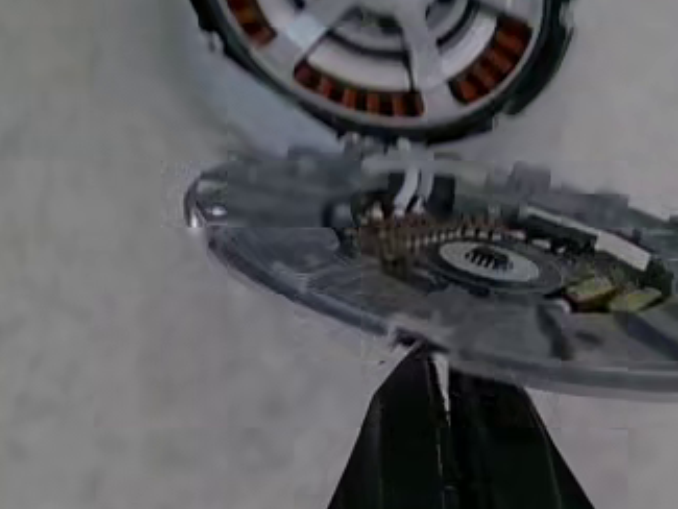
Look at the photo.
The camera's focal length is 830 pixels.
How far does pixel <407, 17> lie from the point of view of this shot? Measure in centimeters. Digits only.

17.1

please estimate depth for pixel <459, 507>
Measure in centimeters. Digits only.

7.3

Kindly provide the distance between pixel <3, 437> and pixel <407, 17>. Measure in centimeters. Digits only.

11.4

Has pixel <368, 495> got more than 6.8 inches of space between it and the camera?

no

